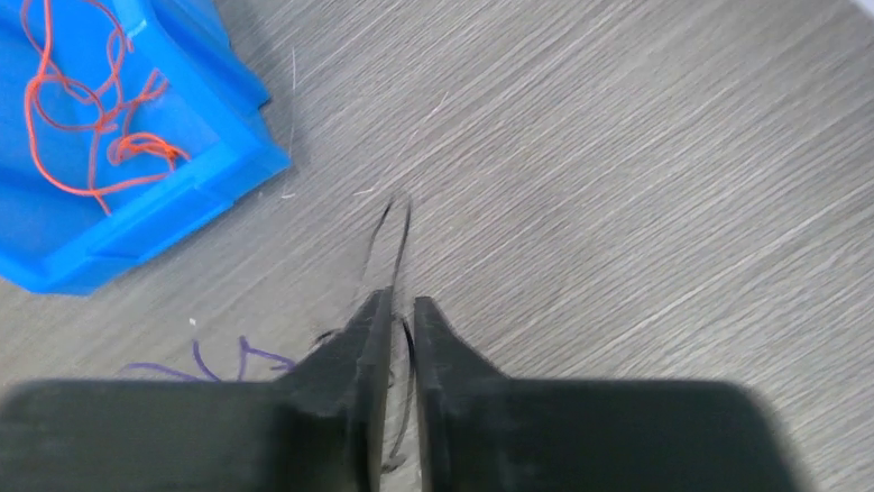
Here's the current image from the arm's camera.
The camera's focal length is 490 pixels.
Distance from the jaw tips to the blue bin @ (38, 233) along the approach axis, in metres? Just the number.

0.093

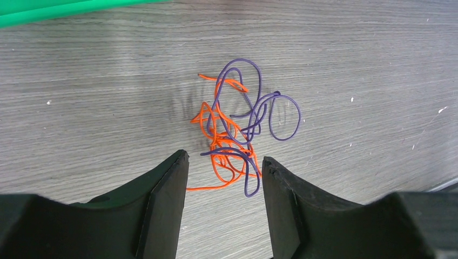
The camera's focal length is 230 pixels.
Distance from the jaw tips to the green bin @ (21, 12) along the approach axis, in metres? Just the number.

0.046

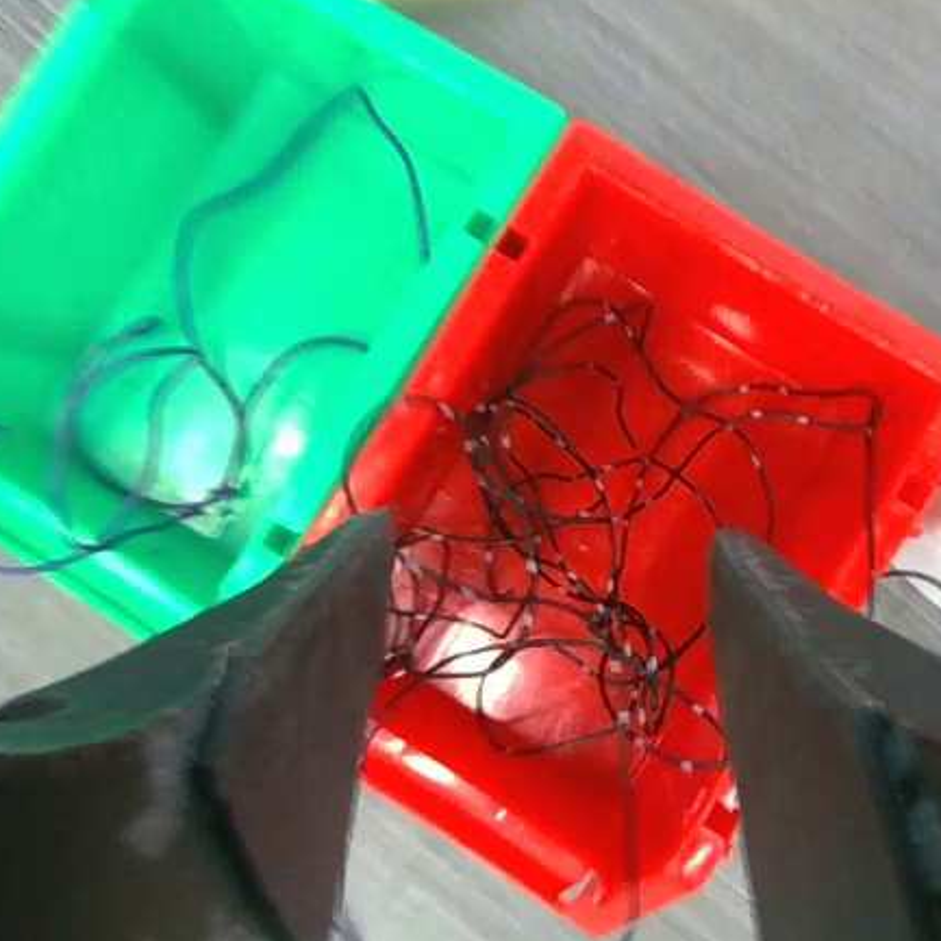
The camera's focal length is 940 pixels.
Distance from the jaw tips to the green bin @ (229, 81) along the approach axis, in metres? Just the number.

0.182

